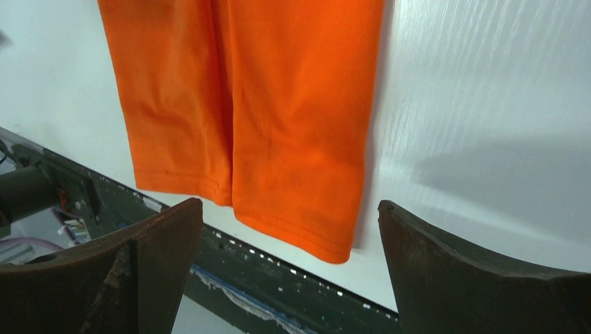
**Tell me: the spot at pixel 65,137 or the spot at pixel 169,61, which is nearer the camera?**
Closer: the spot at pixel 169,61

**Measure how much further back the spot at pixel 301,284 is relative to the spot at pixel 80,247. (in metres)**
By about 0.164 meters.

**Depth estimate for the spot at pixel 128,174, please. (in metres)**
Its depth is about 0.328 meters.

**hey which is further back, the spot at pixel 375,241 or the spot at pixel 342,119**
I'd go with the spot at pixel 375,241.

